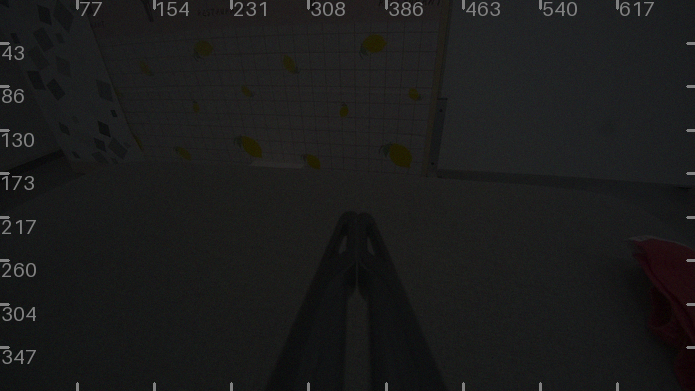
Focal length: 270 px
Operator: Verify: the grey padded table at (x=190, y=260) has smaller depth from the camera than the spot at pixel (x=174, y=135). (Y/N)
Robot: Y
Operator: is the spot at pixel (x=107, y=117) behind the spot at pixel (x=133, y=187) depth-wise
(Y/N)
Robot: Y
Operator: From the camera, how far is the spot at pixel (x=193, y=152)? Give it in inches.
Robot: 45.1 in
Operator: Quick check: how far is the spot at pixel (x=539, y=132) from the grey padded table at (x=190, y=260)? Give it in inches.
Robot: 44.7 in
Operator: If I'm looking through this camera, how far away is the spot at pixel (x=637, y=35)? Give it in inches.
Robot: 30.1 in
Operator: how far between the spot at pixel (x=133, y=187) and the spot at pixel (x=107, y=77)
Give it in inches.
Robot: 37.2 in
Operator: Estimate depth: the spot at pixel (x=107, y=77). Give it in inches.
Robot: 40.8 in
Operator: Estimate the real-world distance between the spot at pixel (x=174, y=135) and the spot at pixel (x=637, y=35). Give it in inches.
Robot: 65.4 in
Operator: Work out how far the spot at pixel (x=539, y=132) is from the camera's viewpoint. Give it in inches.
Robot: 38.0 in
